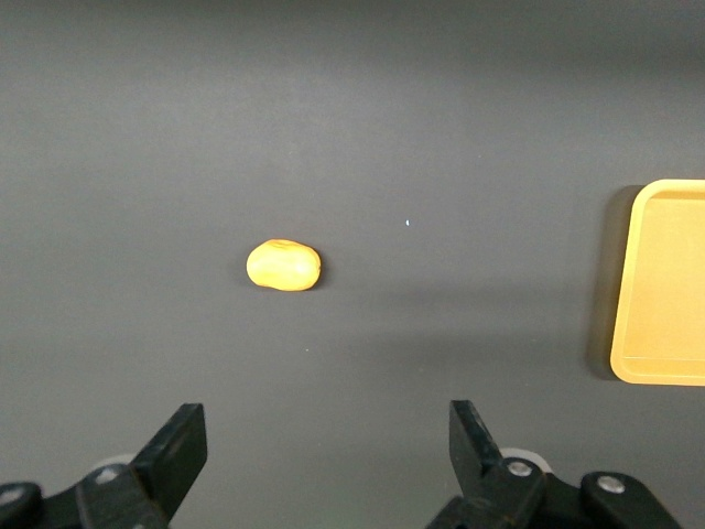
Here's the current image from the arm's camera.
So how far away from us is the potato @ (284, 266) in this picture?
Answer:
51 cm.
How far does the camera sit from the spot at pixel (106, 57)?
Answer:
52 cm.
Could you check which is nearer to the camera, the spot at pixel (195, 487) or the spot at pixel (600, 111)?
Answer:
The spot at pixel (600, 111).
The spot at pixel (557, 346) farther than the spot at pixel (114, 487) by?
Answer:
48 cm.
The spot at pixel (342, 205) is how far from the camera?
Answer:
55 cm.
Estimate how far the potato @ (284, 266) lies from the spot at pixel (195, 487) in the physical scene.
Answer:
39 cm.
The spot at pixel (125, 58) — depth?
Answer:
52 cm.
